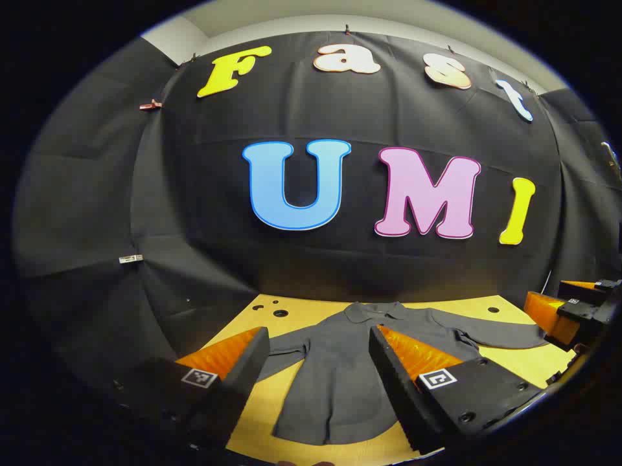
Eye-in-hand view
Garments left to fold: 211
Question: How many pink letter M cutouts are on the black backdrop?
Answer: There is one pink letter M on the backdrop.

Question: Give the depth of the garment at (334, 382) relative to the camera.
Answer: 33.5 cm

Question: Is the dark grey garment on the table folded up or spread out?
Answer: It is spread out flat on the table.

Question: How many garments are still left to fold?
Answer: There are 211 garments left to fold.

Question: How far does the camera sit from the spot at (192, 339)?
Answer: 68.0 cm

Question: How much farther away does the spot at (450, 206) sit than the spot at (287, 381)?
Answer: 18.2 cm

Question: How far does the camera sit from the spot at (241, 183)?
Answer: 64.0 cm

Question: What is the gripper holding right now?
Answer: Nothing, it looks empty.

